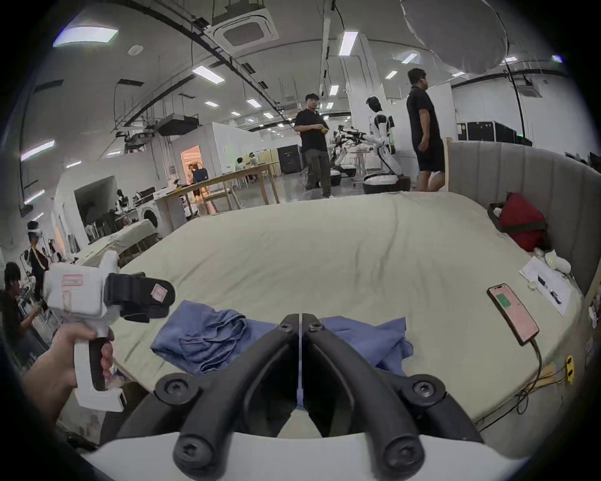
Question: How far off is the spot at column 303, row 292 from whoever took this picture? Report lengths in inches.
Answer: The depth is 14.9 in.

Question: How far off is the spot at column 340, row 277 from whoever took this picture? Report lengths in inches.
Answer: The depth is 15.8 in.

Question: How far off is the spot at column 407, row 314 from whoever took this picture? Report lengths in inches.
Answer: The depth is 10.5 in.

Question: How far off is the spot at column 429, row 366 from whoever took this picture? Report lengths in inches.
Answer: The depth is 6.7 in.

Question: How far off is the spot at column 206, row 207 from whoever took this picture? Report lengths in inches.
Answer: The depth is 120.1 in.

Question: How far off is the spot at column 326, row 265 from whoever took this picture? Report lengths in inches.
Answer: The depth is 17.9 in.

